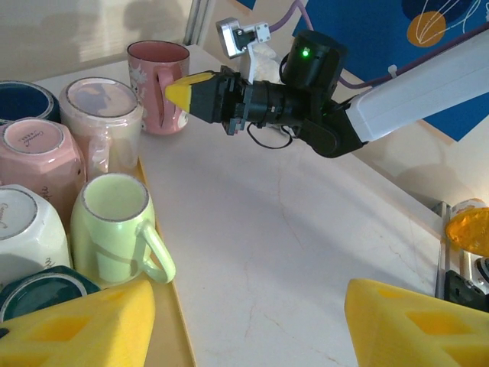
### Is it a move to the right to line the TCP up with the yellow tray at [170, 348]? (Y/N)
N.

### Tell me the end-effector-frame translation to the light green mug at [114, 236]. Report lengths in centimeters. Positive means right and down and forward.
-11.5, 8.2, 14.3

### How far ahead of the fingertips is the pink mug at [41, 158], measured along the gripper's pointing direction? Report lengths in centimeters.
17.1

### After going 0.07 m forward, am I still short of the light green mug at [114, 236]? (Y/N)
Y.

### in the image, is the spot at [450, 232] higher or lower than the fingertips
Higher.

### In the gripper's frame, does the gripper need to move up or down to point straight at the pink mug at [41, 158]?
down

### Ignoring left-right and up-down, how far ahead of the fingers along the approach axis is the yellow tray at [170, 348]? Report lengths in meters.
0.125

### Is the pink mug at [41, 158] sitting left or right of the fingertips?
left

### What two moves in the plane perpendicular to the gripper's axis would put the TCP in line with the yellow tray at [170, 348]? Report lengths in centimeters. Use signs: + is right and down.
-7.6, 20.3

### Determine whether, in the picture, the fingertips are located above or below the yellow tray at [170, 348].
Above.

